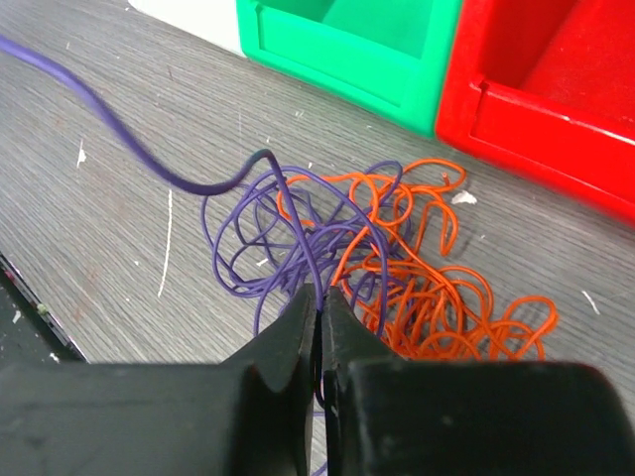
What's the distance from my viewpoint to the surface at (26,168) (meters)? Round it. Maybe 0.36 m.
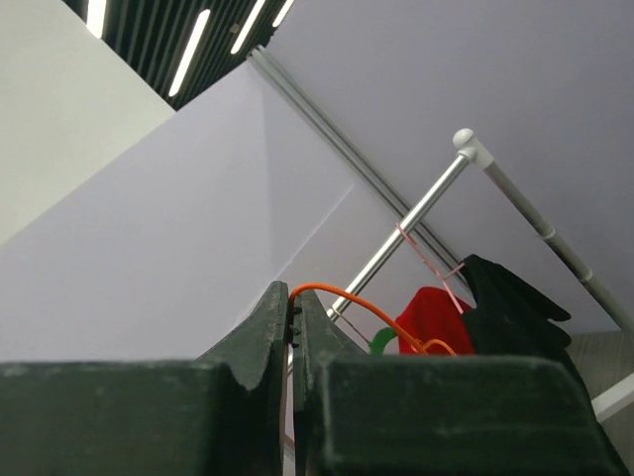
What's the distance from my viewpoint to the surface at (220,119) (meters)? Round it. Maybe 0.87 m.
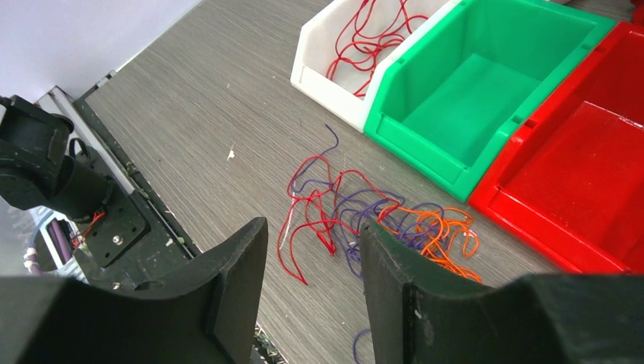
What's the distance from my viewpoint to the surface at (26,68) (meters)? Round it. Maybe 0.54 m.
